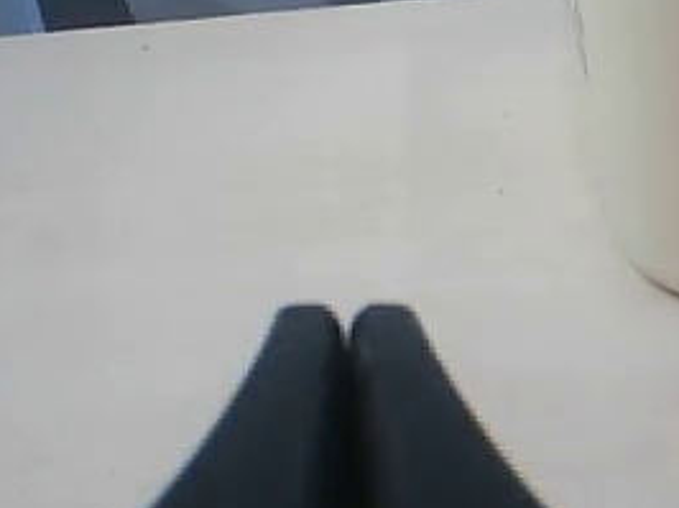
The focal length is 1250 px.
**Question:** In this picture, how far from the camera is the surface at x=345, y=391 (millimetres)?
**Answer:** 99 millimetres.

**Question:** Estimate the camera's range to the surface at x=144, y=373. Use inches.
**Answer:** 17.8 inches.

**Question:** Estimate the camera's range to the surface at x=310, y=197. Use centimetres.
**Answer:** 53.1 centimetres.

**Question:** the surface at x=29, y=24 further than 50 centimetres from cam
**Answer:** Yes.

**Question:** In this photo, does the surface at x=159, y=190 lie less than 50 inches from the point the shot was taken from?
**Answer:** Yes.

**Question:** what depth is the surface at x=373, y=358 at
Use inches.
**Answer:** 4.1 inches.

